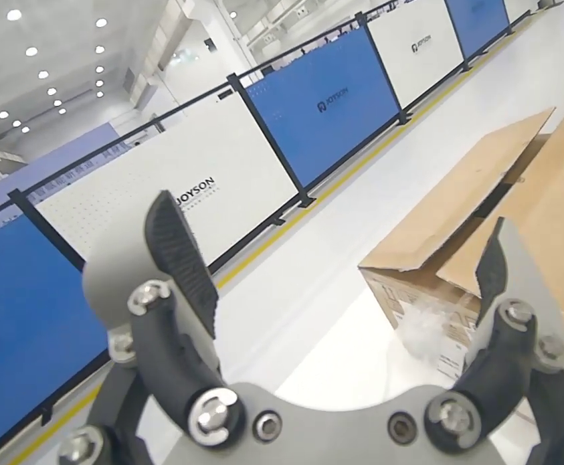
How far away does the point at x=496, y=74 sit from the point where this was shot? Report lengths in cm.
284.6 cm
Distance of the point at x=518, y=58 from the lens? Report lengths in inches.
113.0 in
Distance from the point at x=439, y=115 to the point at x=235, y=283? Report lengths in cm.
236.1 cm
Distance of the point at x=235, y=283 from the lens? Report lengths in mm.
2292 mm
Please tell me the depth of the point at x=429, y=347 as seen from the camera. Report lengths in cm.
33.5 cm
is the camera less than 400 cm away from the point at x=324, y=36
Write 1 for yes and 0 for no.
1
